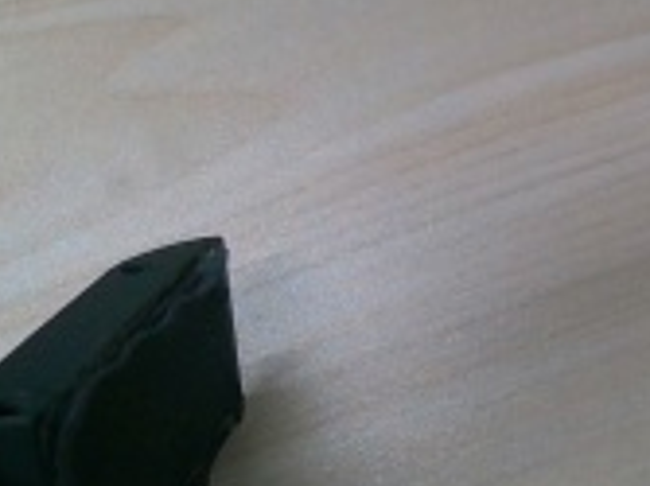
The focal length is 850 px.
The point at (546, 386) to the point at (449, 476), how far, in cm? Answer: I get 1.6 centimeters.
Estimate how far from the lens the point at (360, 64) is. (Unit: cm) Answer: The point at (360, 64) sits about 13.0 centimeters away.
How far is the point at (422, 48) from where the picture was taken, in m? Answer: About 0.130 meters.
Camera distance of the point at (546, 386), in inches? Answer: It's about 4.0 inches away.
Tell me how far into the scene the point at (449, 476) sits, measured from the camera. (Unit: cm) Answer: Depth: 9.8 centimeters.
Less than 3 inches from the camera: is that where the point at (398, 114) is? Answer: No.
